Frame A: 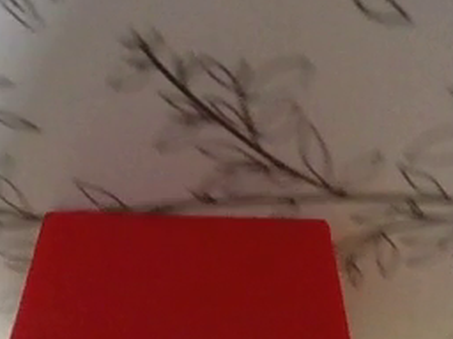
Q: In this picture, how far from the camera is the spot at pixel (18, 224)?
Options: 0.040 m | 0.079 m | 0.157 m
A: 0.079 m
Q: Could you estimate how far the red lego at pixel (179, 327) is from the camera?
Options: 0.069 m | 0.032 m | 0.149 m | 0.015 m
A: 0.069 m
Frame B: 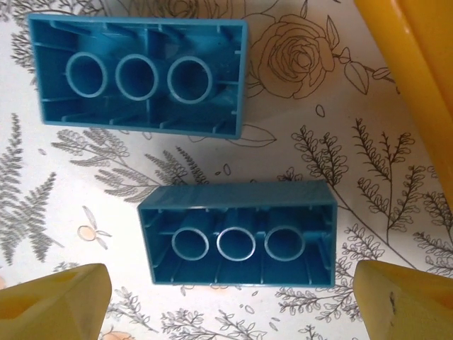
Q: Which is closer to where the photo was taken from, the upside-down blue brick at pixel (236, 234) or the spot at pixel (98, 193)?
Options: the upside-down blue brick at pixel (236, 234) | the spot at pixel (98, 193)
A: the upside-down blue brick at pixel (236, 234)
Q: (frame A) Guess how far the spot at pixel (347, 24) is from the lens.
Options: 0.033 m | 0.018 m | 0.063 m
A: 0.063 m
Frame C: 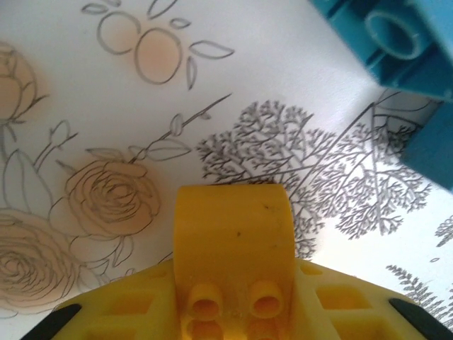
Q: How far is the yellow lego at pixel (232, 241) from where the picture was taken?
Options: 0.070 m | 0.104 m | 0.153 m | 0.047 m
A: 0.070 m
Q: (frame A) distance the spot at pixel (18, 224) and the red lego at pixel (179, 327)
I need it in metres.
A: 0.024 m
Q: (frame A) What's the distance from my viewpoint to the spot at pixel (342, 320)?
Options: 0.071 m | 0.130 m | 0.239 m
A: 0.071 m
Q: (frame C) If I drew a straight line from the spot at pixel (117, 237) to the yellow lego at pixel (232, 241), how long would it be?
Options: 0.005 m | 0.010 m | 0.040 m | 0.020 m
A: 0.040 m
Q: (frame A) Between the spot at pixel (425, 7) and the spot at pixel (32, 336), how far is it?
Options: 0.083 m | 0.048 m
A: 0.048 m
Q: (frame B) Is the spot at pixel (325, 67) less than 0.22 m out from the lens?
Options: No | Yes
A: Yes
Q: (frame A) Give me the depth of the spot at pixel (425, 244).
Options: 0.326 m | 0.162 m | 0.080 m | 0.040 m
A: 0.080 m
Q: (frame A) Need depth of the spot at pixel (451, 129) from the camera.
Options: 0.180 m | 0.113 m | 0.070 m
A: 0.070 m
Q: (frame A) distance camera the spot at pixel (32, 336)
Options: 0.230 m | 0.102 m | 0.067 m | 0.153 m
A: 0.067 m
